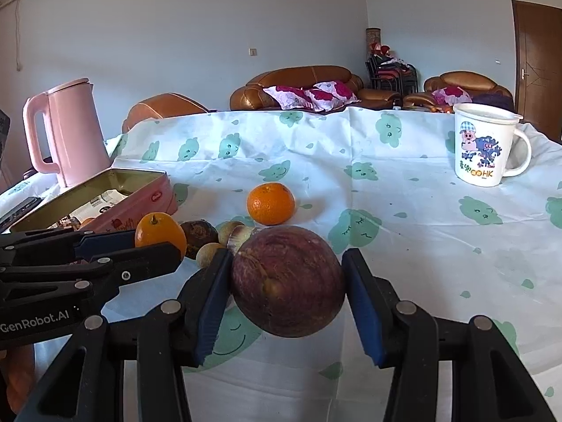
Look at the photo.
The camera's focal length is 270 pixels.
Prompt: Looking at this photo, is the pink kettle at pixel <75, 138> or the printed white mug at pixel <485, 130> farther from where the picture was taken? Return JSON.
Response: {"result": "pink kettle"}

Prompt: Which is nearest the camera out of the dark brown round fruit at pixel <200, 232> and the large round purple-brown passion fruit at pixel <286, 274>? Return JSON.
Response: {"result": "large round purple-brown passion fruit"}

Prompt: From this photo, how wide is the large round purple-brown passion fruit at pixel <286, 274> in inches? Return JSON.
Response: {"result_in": 1.7}

